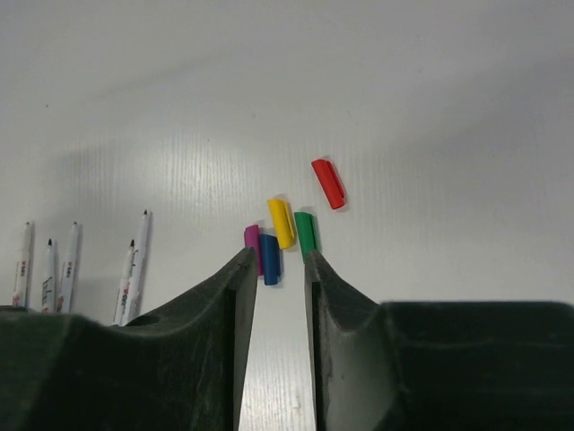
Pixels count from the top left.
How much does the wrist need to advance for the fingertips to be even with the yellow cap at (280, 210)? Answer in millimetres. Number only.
100
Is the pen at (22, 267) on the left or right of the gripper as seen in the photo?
left
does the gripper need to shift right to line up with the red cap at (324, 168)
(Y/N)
Y
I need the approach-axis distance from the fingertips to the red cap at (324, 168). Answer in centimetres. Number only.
12.2
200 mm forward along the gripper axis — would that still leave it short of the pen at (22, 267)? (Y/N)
N
